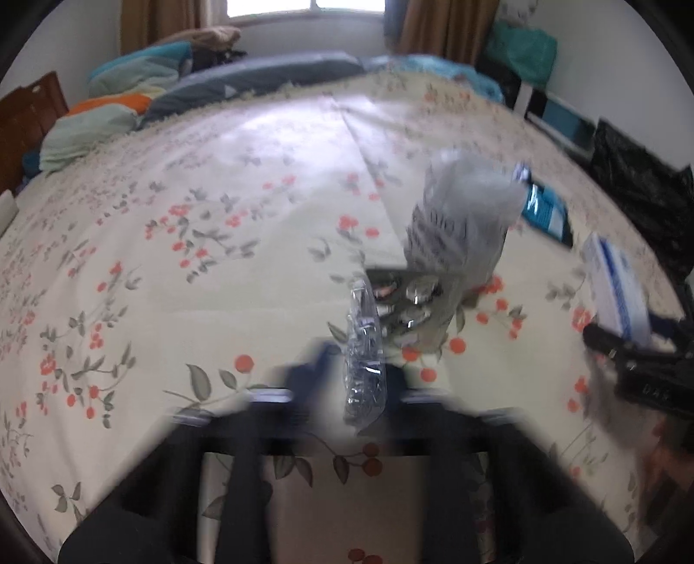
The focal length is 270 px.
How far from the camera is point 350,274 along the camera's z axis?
16.5 cm

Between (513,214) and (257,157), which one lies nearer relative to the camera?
(513,214)

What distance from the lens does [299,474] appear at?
3.68 inches

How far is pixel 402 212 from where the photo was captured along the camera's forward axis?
0.677 ft

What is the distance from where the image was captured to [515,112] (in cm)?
107.1

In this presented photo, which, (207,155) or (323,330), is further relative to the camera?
(207,155)

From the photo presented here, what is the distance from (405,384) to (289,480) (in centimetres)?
6.8

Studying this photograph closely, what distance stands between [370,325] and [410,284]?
0.081 ft

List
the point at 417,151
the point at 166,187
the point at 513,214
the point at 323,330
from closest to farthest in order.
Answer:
the point at 513,214, the point at 323,330, the point at 166,187, the point at 417,151

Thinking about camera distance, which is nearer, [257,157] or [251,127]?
[257,157]

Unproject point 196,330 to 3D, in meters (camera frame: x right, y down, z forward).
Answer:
(-0.086, 0.027, 0.136)

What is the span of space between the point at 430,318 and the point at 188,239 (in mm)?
185

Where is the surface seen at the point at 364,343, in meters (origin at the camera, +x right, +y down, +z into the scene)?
(0.007, 0.022, 0.097)

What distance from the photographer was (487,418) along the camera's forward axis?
6.6 centimetres

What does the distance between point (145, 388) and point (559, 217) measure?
1.176 feet

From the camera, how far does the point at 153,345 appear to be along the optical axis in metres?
0.127

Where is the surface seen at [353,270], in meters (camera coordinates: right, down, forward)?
(0.006, -0.008, 0.168)

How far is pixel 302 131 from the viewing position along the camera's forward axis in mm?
327

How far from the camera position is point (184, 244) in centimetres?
18.1

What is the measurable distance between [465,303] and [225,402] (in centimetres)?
14.6

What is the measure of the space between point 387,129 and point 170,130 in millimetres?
460

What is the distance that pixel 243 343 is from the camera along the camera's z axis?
133 mm

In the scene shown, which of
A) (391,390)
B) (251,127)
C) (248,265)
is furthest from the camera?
(251,127)
